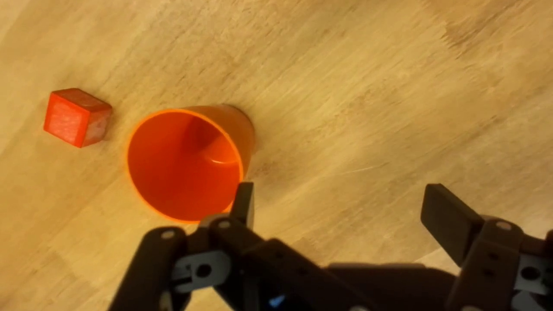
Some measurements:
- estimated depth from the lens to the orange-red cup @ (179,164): 10 inches
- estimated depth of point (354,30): 9 inches
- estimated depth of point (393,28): 9 inches
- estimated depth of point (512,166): 10 inches
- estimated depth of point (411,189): 10 inches
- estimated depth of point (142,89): 11 inches
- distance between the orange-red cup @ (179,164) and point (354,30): 7 inches
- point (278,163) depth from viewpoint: 11 inches
